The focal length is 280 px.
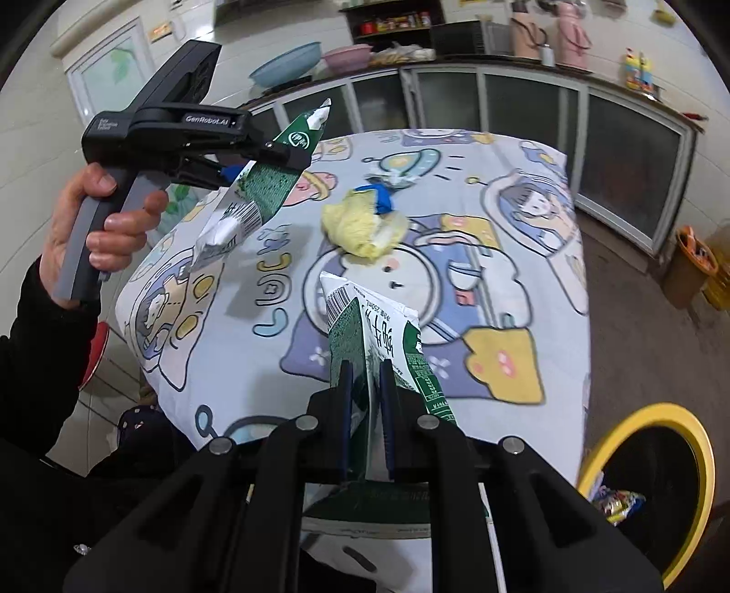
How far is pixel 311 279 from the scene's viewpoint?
1.122 feet

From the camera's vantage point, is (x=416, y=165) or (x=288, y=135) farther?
(x=416, y=165)

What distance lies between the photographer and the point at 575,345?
0.699ft

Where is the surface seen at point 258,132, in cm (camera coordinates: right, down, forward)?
(-7.1, -11.0, 15.4)

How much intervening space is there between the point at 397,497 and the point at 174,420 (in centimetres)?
29.2

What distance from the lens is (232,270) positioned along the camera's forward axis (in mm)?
395

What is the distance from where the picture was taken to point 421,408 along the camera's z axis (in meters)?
0.09

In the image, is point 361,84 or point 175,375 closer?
point 175,375

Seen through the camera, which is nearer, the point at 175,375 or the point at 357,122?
the point at 175,375

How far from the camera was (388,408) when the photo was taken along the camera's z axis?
90 millimetres

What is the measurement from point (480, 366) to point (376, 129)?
1937 mm

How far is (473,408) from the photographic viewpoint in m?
0.19

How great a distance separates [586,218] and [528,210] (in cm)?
104.7

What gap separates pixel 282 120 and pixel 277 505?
5.783 ft

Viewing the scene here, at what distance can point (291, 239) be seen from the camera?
0.41 m

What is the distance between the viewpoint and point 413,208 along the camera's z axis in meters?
0.40

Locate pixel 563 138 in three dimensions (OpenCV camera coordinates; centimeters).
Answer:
(87.4, -69.4, 85.4)

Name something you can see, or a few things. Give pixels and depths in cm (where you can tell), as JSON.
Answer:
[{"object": "yellow crumpled wrapper", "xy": [361, 226], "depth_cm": 33.4}, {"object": "red stool", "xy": [94, 351]}, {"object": "yellow-rimmed trash bin", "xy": [657, 484]}, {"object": "cartoon tablecloth", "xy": [456, 256], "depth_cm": 31.6}, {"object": "blue scrap", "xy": [381, 196], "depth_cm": 35.3}]
